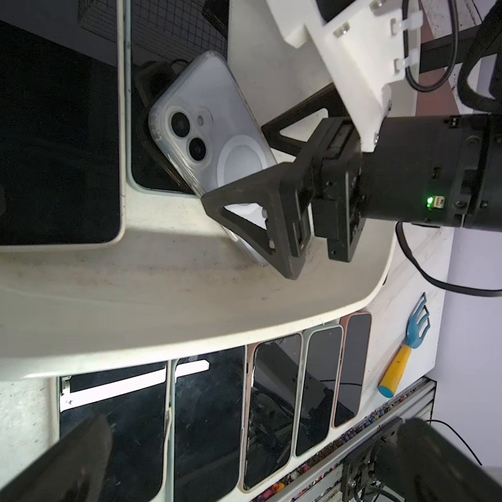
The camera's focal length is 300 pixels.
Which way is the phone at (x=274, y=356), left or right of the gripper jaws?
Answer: right
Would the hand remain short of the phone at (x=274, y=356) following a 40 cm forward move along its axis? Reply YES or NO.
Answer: NO
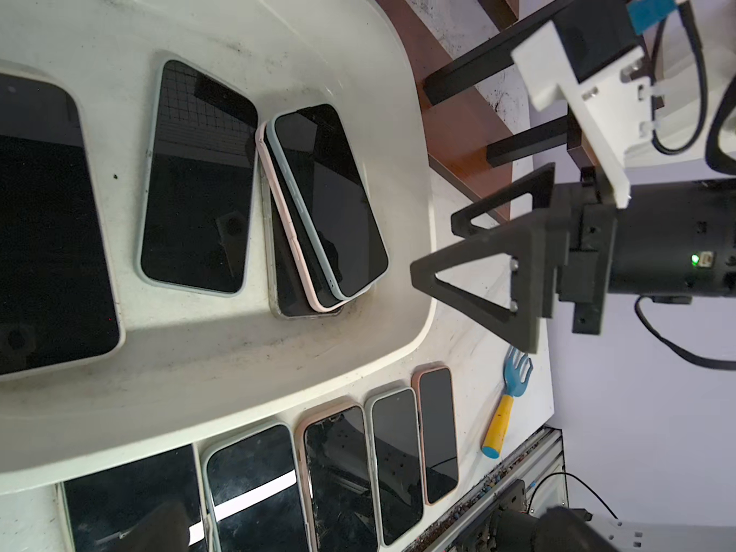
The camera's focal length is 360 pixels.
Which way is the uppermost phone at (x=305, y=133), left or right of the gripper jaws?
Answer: left
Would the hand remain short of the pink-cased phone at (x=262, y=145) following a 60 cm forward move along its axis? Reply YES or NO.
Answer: NO
